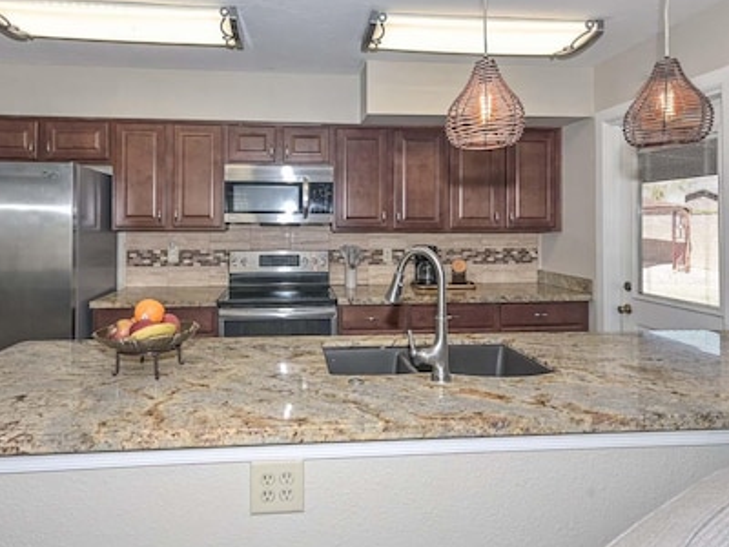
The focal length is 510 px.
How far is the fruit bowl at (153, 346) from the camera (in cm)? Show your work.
Endpoints: (94, 335), (199, 328)
Physical size ≈ 30.1 cm
Size in the image = √((199 - 94)² + (335 - 328)²) = 105 px
Distance from the camera = focal length · physical size / size in the image = 510 · 30.1 / 105 = 146.2 cm
